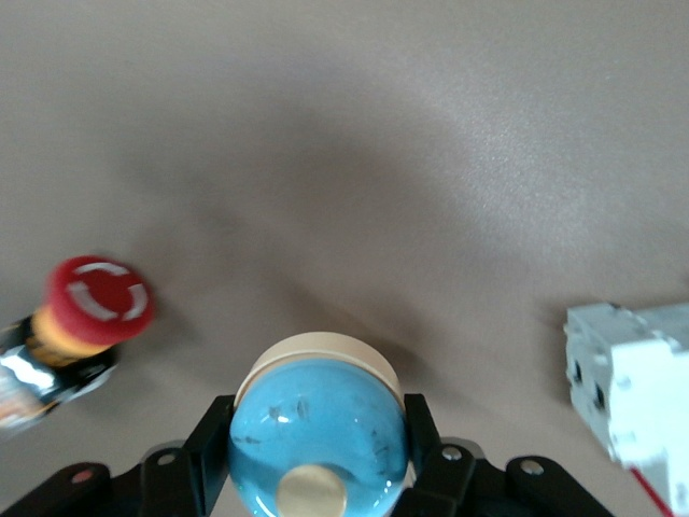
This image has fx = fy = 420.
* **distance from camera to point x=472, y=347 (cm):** 16.7
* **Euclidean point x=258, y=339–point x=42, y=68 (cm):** 13.4
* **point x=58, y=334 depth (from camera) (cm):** 14.8
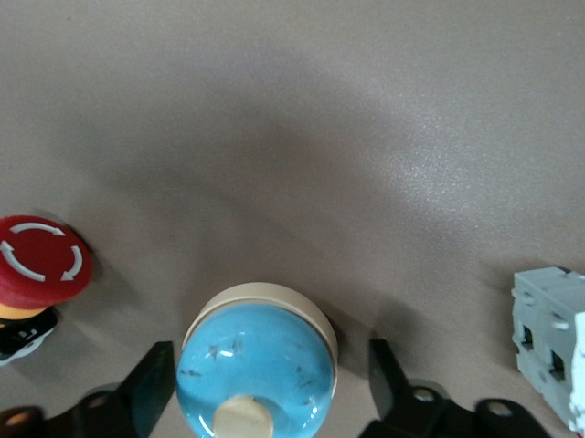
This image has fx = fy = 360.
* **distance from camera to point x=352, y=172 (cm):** 13.1
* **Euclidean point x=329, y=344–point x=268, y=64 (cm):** 10.5
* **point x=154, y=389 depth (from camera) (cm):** 12.9
